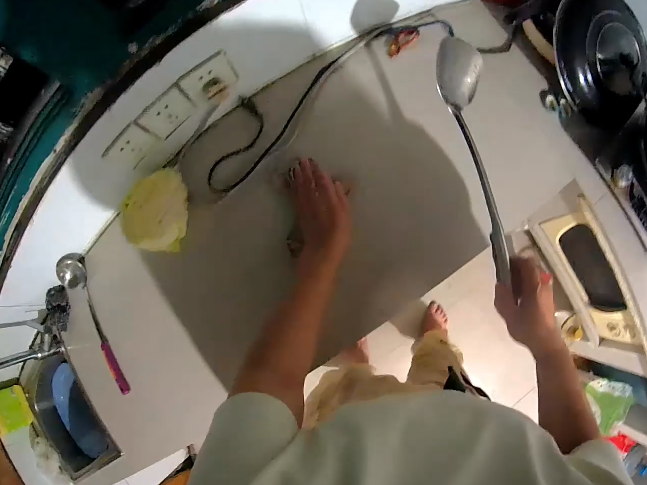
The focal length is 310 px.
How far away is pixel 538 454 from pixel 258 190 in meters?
0.521

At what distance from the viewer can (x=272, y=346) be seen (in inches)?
13.53

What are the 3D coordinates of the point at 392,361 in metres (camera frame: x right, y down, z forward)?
(0.267, 0.478, 1.157)

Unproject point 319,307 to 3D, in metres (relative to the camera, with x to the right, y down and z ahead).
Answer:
(-0.006, 0.088, 0.416)

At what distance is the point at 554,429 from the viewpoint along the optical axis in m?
0.274

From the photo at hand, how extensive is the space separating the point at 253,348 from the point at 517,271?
33.5cm

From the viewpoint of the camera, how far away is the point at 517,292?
31.8cm

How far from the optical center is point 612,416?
2.133 ft

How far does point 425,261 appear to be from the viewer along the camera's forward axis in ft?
1.526

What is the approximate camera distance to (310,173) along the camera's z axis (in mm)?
485

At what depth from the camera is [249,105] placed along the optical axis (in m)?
0.548

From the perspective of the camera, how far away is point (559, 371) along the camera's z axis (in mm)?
266

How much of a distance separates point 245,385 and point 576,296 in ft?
3.462

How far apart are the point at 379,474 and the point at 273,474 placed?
0.268ft

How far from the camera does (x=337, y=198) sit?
0.464m

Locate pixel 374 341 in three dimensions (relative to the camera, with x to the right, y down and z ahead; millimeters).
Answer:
(204, 409, 1217)
